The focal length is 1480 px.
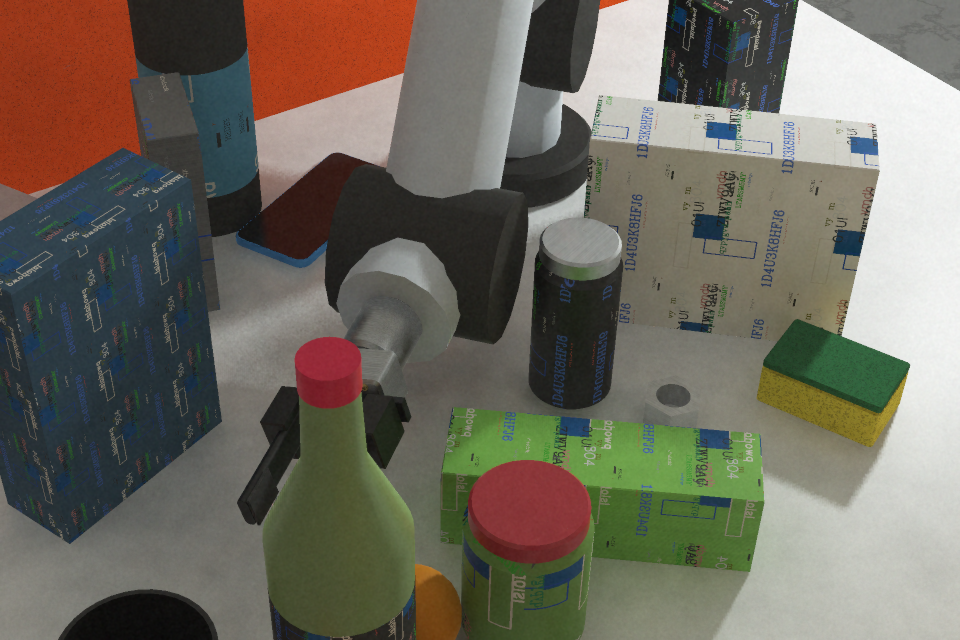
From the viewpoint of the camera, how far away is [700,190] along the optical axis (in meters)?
1.068

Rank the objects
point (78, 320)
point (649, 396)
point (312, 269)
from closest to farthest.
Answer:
point (78, 320)
point (649, 396)
point (312, 269)

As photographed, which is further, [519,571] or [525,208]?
[525,208]

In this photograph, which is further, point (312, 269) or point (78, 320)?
point (312, 269)

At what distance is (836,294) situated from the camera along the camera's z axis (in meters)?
1.107

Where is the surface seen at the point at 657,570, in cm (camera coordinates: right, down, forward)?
(11.6, 16.4, 96.5)

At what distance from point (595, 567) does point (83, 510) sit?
33.8 cm

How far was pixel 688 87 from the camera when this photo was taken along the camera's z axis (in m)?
1.198

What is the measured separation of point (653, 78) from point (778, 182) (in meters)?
0.419

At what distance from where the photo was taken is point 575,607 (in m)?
0.882

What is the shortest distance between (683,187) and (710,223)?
0.037m

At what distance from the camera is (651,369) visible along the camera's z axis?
1.117 metres

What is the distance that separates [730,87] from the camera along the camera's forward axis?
45.91 inches

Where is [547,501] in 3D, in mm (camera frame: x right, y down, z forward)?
(39, 106, 861)

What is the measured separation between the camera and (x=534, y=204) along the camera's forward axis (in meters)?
1.270

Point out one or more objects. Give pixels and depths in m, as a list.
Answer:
- jar [526, 554]: 0.836 m
- sponge [832, 382]: 1.050 m

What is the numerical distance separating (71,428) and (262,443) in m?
0.160

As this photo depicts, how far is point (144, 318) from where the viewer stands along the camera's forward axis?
94.4 cm
